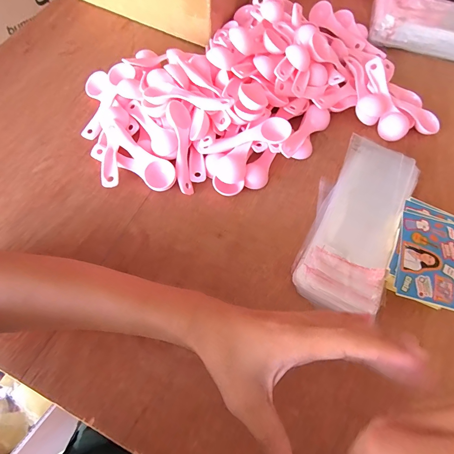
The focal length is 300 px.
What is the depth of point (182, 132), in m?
0.357
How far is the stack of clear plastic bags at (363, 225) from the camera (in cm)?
35.9
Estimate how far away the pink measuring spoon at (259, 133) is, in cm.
37.3
